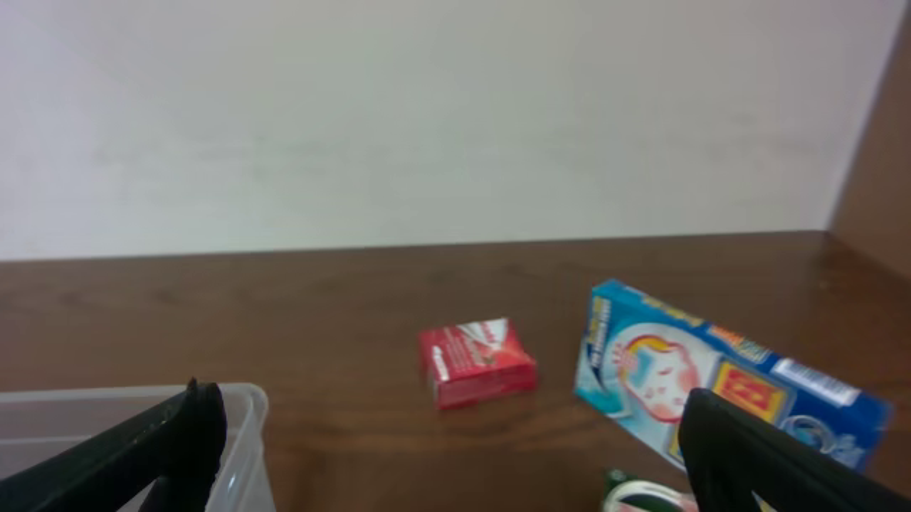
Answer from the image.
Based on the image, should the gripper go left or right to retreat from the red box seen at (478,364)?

left

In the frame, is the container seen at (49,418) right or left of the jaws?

left

